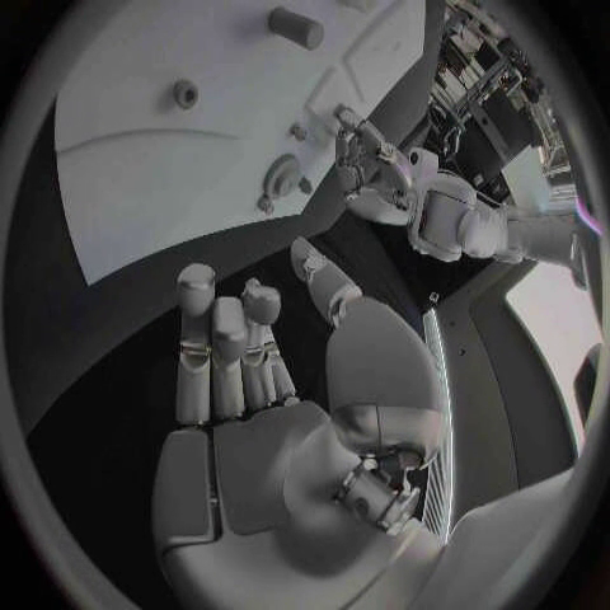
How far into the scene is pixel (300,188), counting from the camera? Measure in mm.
~276 mm
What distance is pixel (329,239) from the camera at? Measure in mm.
~1637 mm
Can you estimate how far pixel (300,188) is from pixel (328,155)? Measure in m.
~0.074 m
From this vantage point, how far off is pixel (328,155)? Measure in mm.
~264 mm
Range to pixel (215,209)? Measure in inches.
~6.9 in
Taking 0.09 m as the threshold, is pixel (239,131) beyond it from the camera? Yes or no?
yes
